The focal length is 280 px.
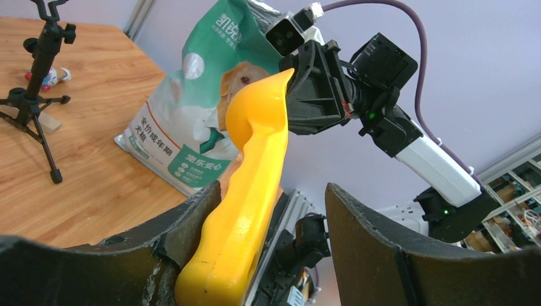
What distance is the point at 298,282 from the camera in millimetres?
637

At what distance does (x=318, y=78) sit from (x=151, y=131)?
332mm

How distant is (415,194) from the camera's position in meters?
0.821

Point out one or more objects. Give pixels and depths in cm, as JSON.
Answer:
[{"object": "handle", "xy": [252, 185], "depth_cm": 12.5}]

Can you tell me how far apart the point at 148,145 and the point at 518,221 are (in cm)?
482.4

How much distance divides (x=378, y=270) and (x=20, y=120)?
54.5 cm

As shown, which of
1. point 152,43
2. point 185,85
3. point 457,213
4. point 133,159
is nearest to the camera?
point 185,85

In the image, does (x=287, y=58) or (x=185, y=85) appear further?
(x=185, y=85)

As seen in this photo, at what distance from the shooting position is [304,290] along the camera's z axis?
2.071ft

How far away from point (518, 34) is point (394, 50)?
20.44 inches

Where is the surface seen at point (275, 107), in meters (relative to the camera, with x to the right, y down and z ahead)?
(0.000, -0.031, 0.178)

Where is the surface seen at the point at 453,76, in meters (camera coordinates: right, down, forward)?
(0.447, -0.198, 0.684)

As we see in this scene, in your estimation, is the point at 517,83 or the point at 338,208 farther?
the point at 517,83

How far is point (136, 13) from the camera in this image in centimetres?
82.8

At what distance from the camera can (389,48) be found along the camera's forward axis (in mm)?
336

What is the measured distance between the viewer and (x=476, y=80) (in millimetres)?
674

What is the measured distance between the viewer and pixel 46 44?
13.87 inches

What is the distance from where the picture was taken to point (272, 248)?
0.648 m
